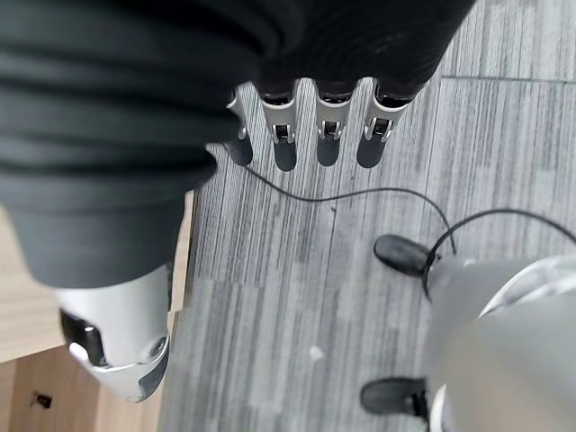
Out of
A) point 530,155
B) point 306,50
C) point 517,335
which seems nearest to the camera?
point 306,50

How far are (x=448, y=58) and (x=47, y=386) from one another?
1103 mm

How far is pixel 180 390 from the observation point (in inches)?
25.24

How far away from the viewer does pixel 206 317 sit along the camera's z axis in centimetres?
64.1

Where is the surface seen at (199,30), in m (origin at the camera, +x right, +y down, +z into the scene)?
(-0.012, -0.033, 0.048)

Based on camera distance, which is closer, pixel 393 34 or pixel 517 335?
pixel 393 34

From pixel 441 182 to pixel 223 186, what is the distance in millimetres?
457

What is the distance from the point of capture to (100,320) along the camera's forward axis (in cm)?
7.3

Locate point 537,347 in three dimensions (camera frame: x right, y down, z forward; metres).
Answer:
(0.180, 0.081, 0.190)

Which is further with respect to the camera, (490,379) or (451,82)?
(451,82)

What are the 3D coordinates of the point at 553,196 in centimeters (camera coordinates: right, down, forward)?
(52.0, -6.1, 52.1)

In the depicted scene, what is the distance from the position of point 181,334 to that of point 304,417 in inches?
12.55

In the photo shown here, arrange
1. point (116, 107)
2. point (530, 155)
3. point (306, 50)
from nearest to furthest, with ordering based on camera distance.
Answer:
point (116, 107) → point (306, 50) → point (530, 155)

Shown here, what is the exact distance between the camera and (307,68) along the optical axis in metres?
0.079

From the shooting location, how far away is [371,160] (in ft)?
0.529

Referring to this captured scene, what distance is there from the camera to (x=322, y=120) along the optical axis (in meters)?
0.148

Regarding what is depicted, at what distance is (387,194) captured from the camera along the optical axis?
0.582 m

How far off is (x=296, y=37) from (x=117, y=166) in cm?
4.7

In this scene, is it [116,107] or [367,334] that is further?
[367,334]

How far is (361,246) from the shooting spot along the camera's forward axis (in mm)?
586

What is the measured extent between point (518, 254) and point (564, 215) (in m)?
0.107

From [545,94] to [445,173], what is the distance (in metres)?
0.234

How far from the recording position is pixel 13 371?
24.39 inches
